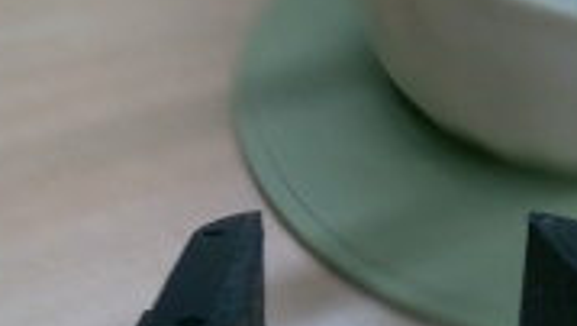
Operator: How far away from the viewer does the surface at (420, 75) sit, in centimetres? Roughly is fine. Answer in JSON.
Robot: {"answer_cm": 15}
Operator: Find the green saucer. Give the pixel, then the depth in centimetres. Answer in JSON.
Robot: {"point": [401, 234], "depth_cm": 16}
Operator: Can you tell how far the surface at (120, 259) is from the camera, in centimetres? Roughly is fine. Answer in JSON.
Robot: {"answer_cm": 16}
